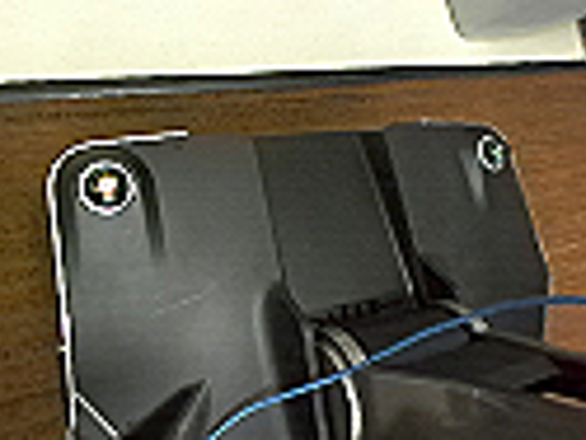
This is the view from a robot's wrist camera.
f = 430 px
Input: Camera distance of the spot at (480, 166), in millimetres?
Output: Around 633 mm.
Input: What is the depth value of the spot at (438, 273), in millimetres?
Output: Around 558 mm.
Input: Compare the spot at (368, 418) with the spot at (396, 292): which one is closer to the camera?
Output: The spot at (368, 418).
Input: Estimate the distance from the camera to the spot at (96, 147). Answer in millimetres.
Output: Around 431 mm.
Input: Determine whether the spot at (274, 166) is located at a distance greater than 1000 mm from the camera. Write 1 for yes and 0 for no.
Output: 0
Input: How far does the camera sit from the spot at (424, 311), in millimetres?
Output: Around 461 mm.
Input: Distance from the spot at (368, 418) to the spot at (396, 292), in millimetres?
Output: Around 210 mm.
